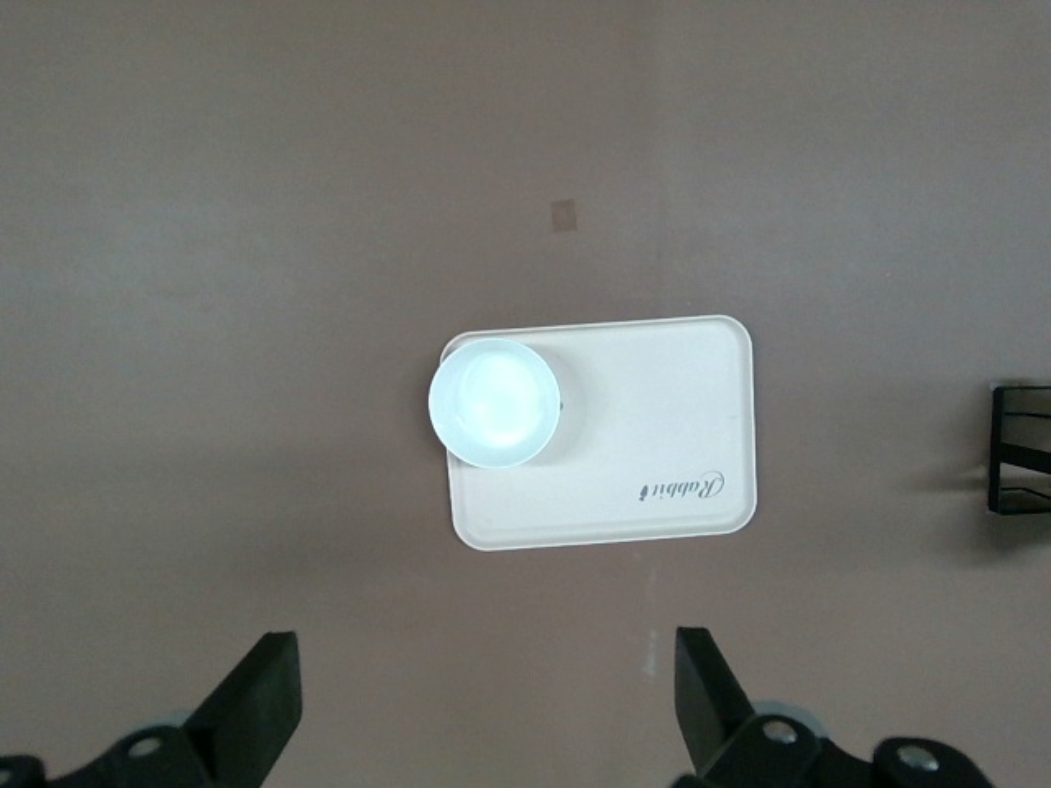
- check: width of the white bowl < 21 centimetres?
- Yes
